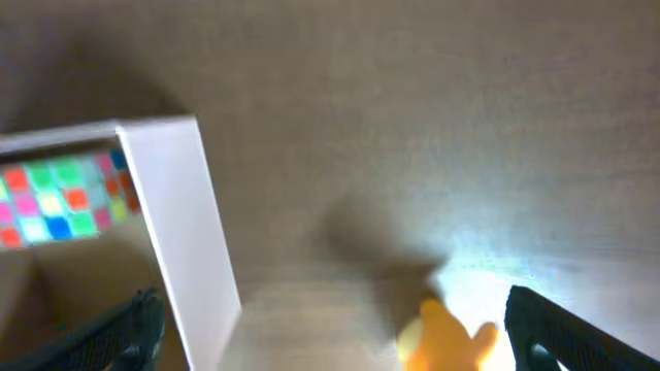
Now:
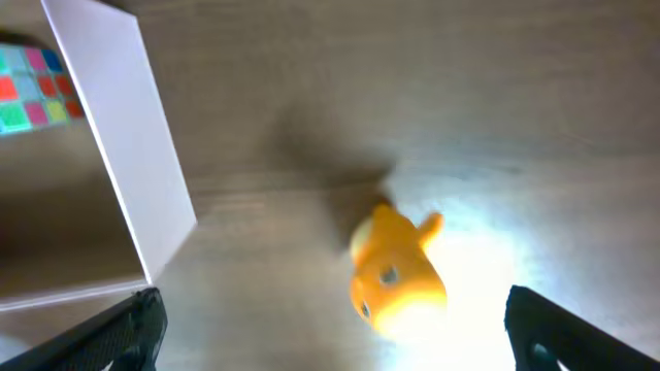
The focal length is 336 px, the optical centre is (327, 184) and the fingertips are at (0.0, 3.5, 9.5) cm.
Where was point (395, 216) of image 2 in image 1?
[446, 317]
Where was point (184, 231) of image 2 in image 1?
[230, 323]
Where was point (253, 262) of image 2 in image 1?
[297, 349]
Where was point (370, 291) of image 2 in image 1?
out of view
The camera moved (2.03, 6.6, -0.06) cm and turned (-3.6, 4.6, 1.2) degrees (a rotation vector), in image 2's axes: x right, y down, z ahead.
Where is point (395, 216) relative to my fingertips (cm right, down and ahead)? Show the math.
In image 1: (446, 317)
Lens distortion: small
With the camera's turn undone = (446, 317) rotated by (3.6, -4.6, -1.2) degrees = (417, 288)
Parallax in y = 288 - 216 = 72 px
Pixels from centre = 288 - 184 = 104 px
Depth = (focal length · move down - pixels from centre · move ahead) / parallax = (336 · 6.6 - 104 · (-0.06)) / 72 = (2217.6 - (-6.24)) / 72 = 2223.84 / 72 = 30.9 cm
Right of the camera = (x - centre x) · depth / focal length = (395 - 327) · 30.9 / 336 = 6.3 cm
Down from the camera = (y - centre y) · depth / focal length = (216 - 184) · 30.9 / 336 = 2.9 cm
From the fingertips = (right, down, depth) - fingertips = (6.3, 2.9, 30.9) - (0.0, 3.5, 9.5) = (6.3, -0.6, 21.4) cm
Between the fingers? no
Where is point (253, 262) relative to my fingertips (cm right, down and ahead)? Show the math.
In image 1: (297, 349)
Lens distortion: small
With the camera's turn undone = (297, 349) rotated by (3.6, -4.6, -1.2) degrees = (274, 326)
Parallax in y = 326 - 262 = 64 px
Pixels from centre = 326 - 184 = 142 px
Depth = (focal length · move down - pixels from centre · move ahead) / parallax = (336 · 6.6 - 142 · (-0.06)) / 64 = (2217.6 - (-8.52)) / 64 = 2226.12 / 64 = 34.8 cm
Right of the camera = (x - centre x) · depth / focal length = (253 - 327) · 34.8 / 336 = -7.7 cm
Down from the camera = (y - centre y) · depth / focal length = (262 - 184) · 34.8 / 336 = 8.1 cm
From the fingertips = (right, down, depth) - fingertips = (-7.7, 8.1, 34.8) - (0.0, 3.5, 9.5) = (-7.7, 4.6, 25.3) cm
Between the fingers? no
